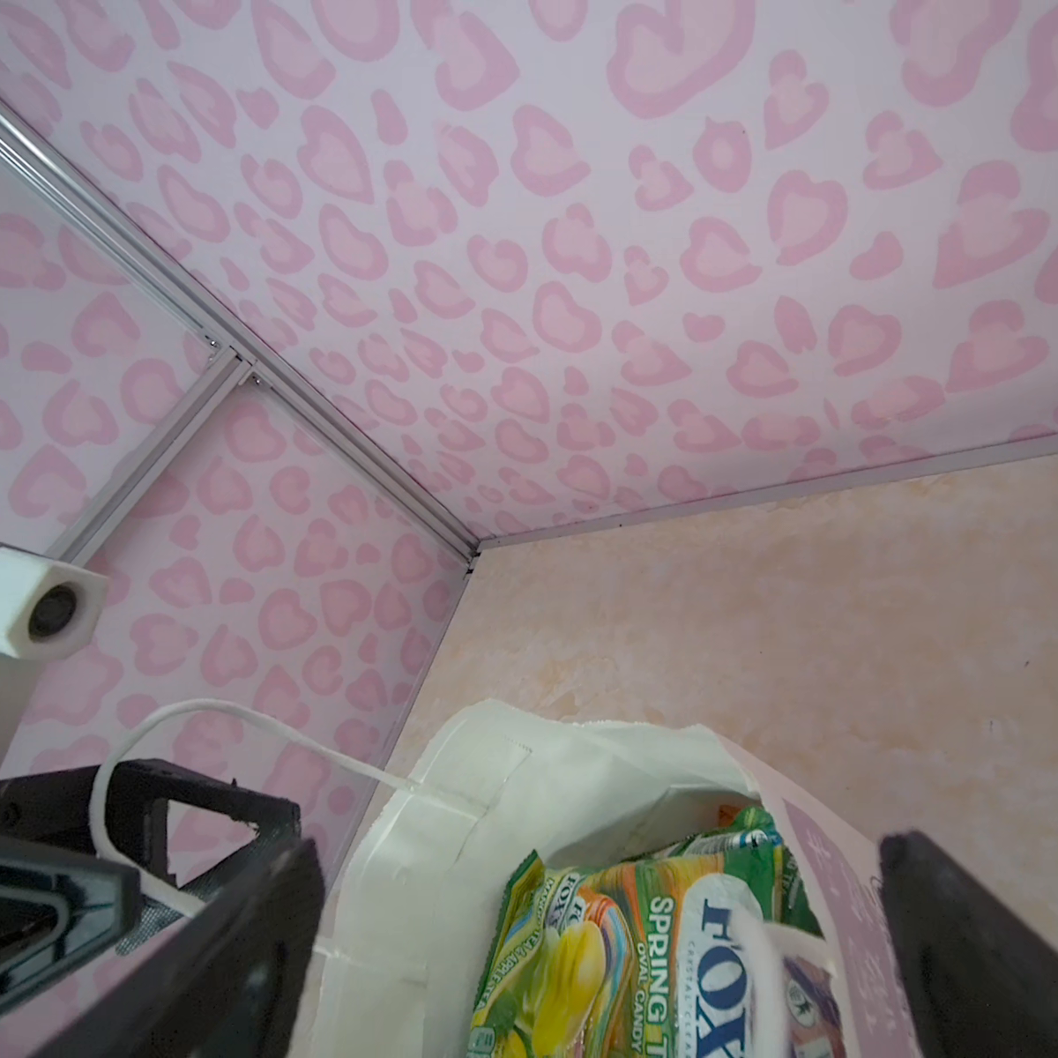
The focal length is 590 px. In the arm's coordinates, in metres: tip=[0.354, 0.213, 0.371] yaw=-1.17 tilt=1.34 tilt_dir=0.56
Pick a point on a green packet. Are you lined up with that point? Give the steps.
Green packet: at (614, 975)
Spot straight below the gripper: below the image
Gap right in the image: about -0.107 m
Gap up in the image: about 0.030 m
Image right, in the arm's axes = (cos(yaw), sin(yaw)) = (cos(-1.17), sin(-1.17)) = (0.390, -0.921)
Image up, in the arm's axes = (-sin(yaw), cos(yaw)) = (0.921, 0.390)
Move = gap right * image right + gap up * image up = -0.107 * (0.390, -0.921) + 0.030 * (0.921, 0.390) = (-0.014, 0.110) m
Goal = tip + move = (0.354, 0.213) + (-0.014, 0.110) = (0.340, 0.323) m
Distance to move = sqrt((-0.014)^2 + 0.110^2) = 0.111 m
Lined up (within 0.02 m)? 0.111 >= 0.02, so no
